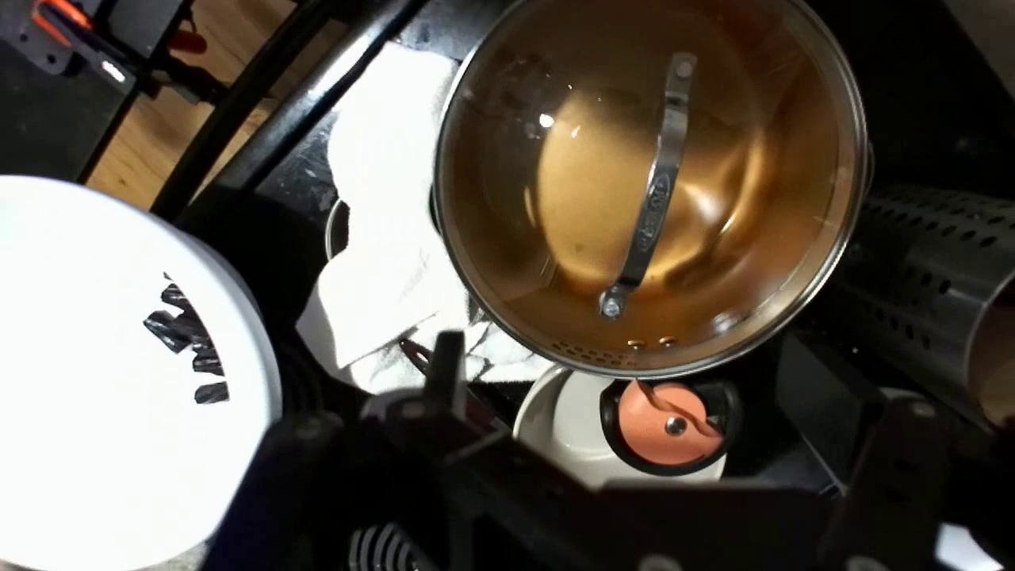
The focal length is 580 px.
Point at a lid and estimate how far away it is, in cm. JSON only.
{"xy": [655, 199], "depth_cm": 26.0}
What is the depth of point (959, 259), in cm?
29.2
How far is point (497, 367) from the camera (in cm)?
48.2
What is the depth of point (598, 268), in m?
0.45
